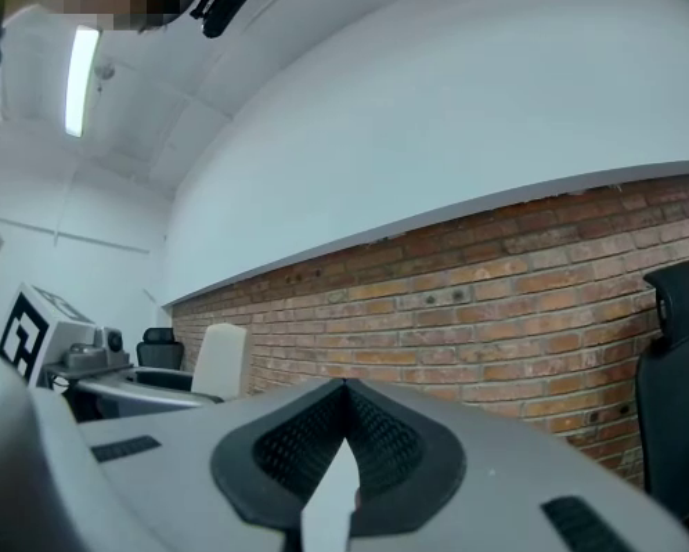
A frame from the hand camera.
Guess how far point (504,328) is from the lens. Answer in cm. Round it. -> approx. 48 cm
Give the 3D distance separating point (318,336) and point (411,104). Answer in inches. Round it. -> approx. 37 in
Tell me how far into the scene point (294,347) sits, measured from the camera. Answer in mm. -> approx. 905 mm
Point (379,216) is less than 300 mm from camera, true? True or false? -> false
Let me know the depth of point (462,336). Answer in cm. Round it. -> approx. 54 cm
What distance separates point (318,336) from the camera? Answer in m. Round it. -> approx. 0.83 m
